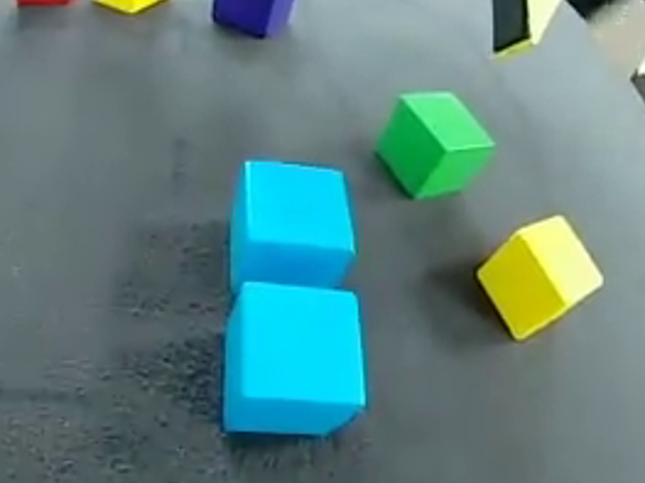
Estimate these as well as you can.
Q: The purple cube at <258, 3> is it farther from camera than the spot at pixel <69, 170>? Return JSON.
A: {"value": true}
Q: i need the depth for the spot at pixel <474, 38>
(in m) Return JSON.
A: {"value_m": 0.327}
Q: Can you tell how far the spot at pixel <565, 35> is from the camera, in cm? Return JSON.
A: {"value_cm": 41.3}
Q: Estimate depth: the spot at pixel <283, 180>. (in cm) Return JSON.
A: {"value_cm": 15.0}
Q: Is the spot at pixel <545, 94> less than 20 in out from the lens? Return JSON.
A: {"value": true}
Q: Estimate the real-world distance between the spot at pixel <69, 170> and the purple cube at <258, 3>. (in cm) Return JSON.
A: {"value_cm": 12.5}
